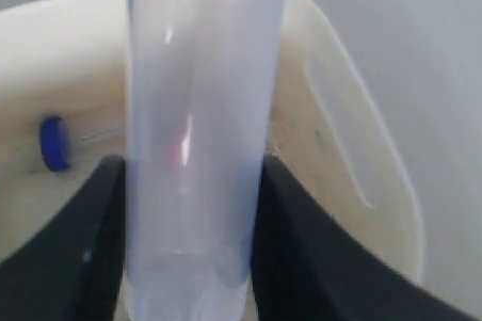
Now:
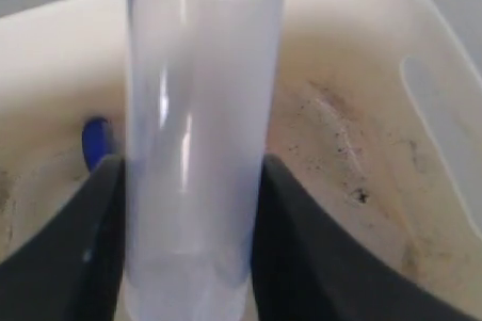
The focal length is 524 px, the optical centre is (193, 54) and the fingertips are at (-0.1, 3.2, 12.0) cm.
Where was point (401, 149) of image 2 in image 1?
[310, 139]
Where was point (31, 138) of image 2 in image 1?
out of view
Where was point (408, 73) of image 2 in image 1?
[310, 70]
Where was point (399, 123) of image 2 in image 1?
[307, 116]
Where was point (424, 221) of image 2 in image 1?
[329, 198]
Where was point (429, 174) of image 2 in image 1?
[329, 156]
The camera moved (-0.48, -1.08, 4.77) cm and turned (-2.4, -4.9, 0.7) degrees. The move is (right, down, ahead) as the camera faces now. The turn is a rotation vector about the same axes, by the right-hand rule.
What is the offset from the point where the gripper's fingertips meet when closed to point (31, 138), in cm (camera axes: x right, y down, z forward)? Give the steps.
In image 1: out of view, so can't triangulate
Depth ≈ 31.5 cm
Right of the camera = (x - centre x) × depth / focal length = (31 - 193) × 31.5 / 524 = -9.7 cm
Down from the camera = (y - centre y) × depth / focal length = (138 - 54) × 31.5 / 524 = 5.0 cm
From the fingertips = (right, down, depth) - fingertips = (-9.7, 5.0, 31.5) - (-0.1, 3.2, 12.0) = (-9.6, 1.8, 19.5) cm
Is that point where the fingertips would close? no
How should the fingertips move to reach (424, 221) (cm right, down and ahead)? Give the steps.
In image 1: (329, 198)
Lens distortion: small
With the camera's turn undone = (329, 198) rotated by (2.4, 4.9, -0.7) degrees = (378, 176)
Shift in x = 378 - 424 = -46 px
Pixels from centre = 378 - 193 = 185 px
Depth = (focal length × move right - pixels from centre × move ahead) / shift = (524 × (-0.48) - 185 × 4.77) / (-46) = (-251.52 - 882.45) / (-46) = -1133.97 / (-46) = 24.7 cm
Right of the camera ≈ 10.7 cm
Down from the camera ≈ 7.7 cm
From the fingertips = (right, down, depth) - fingertips = (10.7, 7.7, 24.7) - (-0.1, 3.2, 12.0) = (10.8, 4.5, 12.7) cm
Is that point where the fingertips would close? no
